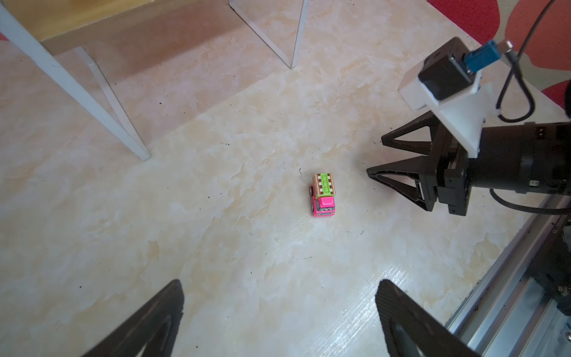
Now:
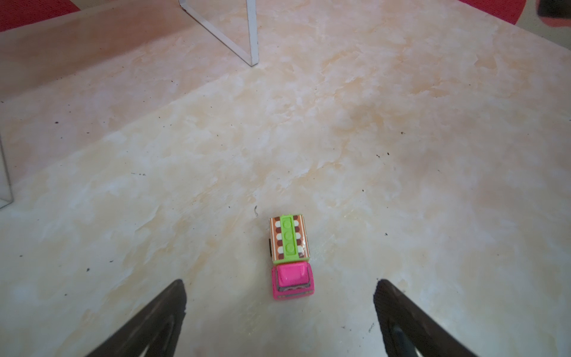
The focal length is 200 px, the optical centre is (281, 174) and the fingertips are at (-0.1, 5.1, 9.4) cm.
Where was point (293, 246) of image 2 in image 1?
[328, 188]
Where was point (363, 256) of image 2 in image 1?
[361, 199]
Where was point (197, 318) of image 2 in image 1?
[273, 223]
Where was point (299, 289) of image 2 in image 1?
[328, 210]
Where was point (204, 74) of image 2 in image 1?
[256, 72]
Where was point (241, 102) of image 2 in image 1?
[285, 97]
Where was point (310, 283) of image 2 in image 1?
[334, 208]
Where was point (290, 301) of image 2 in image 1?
[322, 217]
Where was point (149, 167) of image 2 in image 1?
[230, 139]
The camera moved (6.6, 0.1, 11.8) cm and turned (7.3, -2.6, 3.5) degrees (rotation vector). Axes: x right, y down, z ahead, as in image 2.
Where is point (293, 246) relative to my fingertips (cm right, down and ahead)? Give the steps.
In image 1: (328, 188)
Lens distortion: small
Corrected for the turn = (328, 188) rotated by (-7.3, 2.6, -3.5) degrees = (340, 211)
Shift in x = 340 − 293 = 47 px
Pixels from centre = 340 − 281 = 59 px
Depth = (focal length × move right − pixels from centre × move ahead) / shift = (200 × 6.6 − 59 × 11.8) / 47 = (1320 − 696.2) / 47 = 623.8 / 47 = 13.3 cm
Right of the camera ≈ 0.8 cm
Down from the camera ≈ 4.5 cm
From the fingertips = (right, down, depth) − fingertips = (0.8, 4.5, 13.3) − (-0.1, 5.1, 9.4) = (0.9, -0.6, 3.9) cm
Would the fingertips close on that exact spot? no
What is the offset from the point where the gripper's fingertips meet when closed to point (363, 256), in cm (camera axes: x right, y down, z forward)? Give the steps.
In image 1: (361, 199)
Lens distortion: small
Corrected for the turn = (361, 199) rotated by (-7.3, 2.6, -3.5) degrees = (376, 221)
Shift in y = 221 − 256 = -35 px
Pixels from centre = 221 − 174 = 47 px
Depth = (focal length × move down − pixels from centre × move ahead) / shift = (200 × 0.1 − 47 × 11.8) / (-35) = (20 − 554.6) / (-35) = -534.6 / (-35) = 15.3 cm
Right of the camera ≈ 6.3 cm
Down from the camera ≈ 5.9 cm
From the fingertips = (right, down, depth) − fingertips = (6.3, 5.9, 15.3) − (-0.1, 5.1, 9.4) = (6.4, 0.8, 5.9) cm
Would the fingertips close on that exact spot? no
